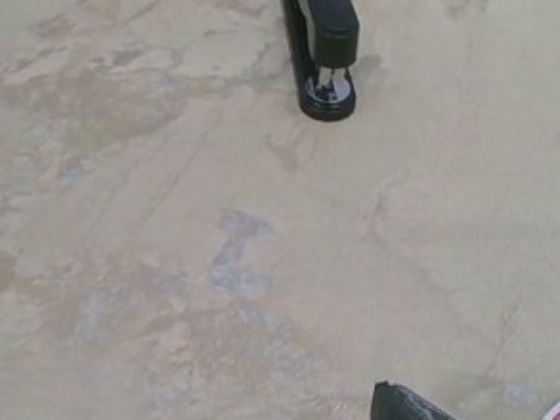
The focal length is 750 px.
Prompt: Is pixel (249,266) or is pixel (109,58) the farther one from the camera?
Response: pixel (109,58)

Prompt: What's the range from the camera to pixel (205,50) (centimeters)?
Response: 53

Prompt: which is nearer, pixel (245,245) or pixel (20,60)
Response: pixel (245,245)

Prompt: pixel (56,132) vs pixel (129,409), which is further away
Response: pixel (56,132)

